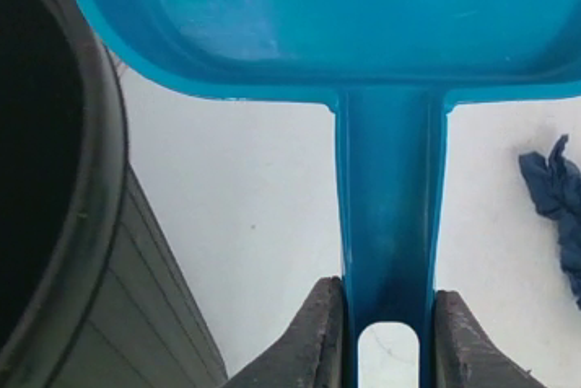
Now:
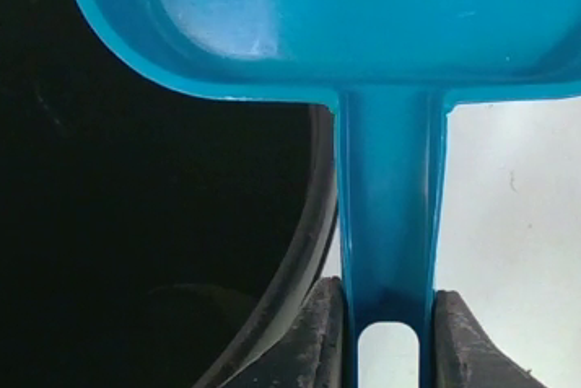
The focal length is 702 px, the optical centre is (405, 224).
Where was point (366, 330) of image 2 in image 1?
moved
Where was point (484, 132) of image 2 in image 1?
hidden
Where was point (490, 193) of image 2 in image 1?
hidden
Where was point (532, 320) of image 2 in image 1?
hidden
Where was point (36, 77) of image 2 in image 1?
out of view
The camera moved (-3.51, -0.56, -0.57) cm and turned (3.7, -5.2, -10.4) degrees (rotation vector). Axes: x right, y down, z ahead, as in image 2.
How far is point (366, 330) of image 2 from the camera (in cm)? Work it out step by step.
Same point in image 1: it moved, so can't triangulate
Depth ~ 13.3 cm
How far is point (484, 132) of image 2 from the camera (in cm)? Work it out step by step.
Same point in image 1: hidden, so can't triangulate
Depth ~ 53.9 cm
